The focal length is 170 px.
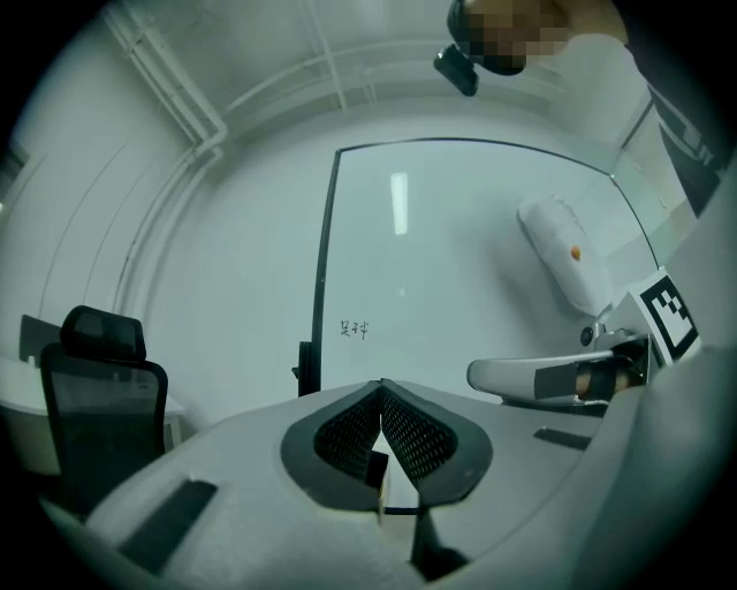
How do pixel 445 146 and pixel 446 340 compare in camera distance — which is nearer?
pixel 446 340

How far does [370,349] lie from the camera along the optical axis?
0.280 meters

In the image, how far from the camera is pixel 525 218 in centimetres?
29.1

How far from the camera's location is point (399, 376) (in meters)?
0.260

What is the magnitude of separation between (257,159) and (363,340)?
3.597ft

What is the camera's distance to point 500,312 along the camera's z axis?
10.17 inches

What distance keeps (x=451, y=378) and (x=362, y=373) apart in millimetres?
144

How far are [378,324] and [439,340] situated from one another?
0.103m

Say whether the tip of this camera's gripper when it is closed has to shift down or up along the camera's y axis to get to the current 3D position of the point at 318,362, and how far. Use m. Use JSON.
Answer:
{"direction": "down", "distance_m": 0.065}

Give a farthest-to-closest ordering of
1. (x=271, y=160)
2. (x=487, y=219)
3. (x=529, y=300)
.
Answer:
(x=271, y=160)
(x=487, y=219)
(x=529, y=300)

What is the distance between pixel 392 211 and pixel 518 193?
0.324 m

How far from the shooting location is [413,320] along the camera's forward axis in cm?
28.1

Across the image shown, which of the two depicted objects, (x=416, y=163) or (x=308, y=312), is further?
(x=416, y=163)

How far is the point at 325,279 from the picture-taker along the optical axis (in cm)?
32.9

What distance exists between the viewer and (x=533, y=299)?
0.251 meters

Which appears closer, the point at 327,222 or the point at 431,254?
the point at 431,254

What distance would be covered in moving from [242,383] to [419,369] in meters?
0.371

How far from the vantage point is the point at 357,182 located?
0.394 meters

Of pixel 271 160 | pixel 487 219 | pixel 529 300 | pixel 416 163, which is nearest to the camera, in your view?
pixel 529 300

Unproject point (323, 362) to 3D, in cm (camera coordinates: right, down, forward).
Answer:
(-8.8, 11.8, 28.6)

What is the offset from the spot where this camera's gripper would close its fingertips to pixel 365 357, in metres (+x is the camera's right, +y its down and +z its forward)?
(-0.021, 0.050, 0.168)

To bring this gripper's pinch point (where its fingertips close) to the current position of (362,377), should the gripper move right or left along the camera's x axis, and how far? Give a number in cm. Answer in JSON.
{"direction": "left", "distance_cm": 2.7}

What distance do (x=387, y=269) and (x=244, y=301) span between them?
0.341 metres

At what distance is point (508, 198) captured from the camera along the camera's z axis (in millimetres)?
314

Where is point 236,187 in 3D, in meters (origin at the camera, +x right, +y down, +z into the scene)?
(-0.676, -0.533, 0.645)

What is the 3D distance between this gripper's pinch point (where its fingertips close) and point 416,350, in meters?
0.173

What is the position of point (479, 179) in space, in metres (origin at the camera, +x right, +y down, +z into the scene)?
(0.260, -0.285, 0.342)
